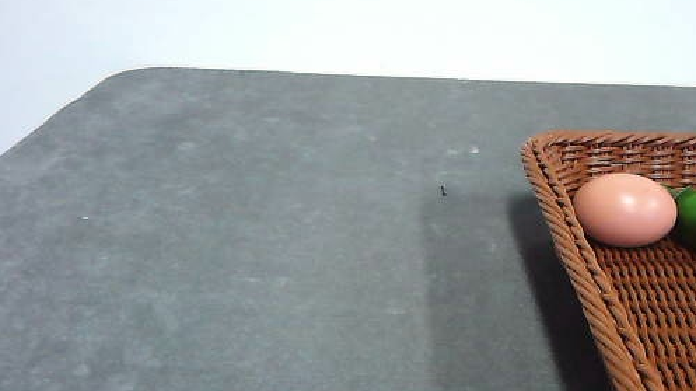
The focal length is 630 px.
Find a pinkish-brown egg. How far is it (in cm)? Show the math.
Location: (623, 208)
Opposite edges: (625, 173), (625, 245)
Size in pixels = 245 − 173 = 72 px
Actual size ≈ 4.6 cm
Depth = focal length × actual size / size in pixels = 630 × 4.6 / 72 = 40.2 cm
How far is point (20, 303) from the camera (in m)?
0.366
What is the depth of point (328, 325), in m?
0.356
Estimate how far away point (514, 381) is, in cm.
32.1
